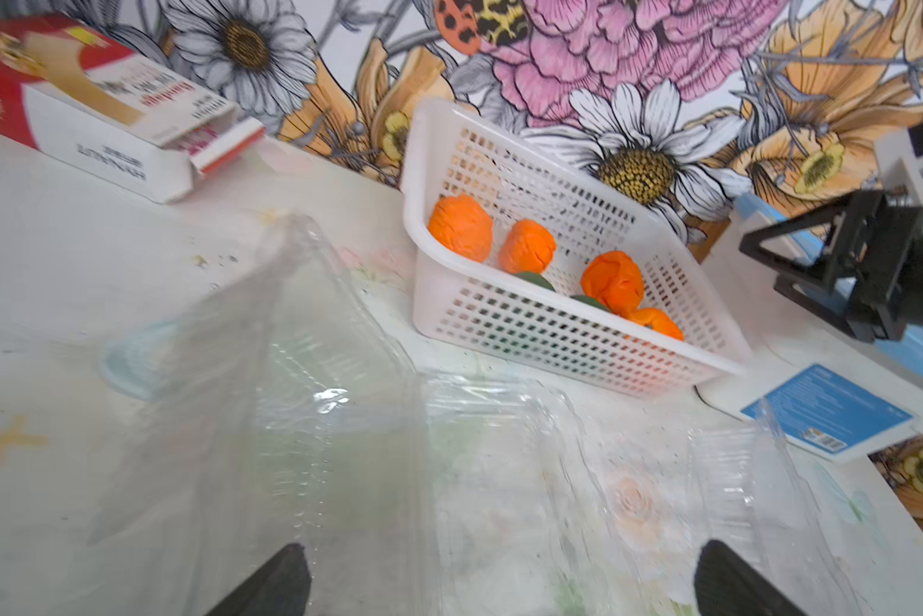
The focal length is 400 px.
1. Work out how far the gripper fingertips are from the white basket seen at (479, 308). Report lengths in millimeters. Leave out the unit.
217
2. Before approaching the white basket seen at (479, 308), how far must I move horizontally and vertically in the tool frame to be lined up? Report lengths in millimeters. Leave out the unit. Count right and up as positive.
[-22, -25]
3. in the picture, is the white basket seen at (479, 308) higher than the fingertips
yes
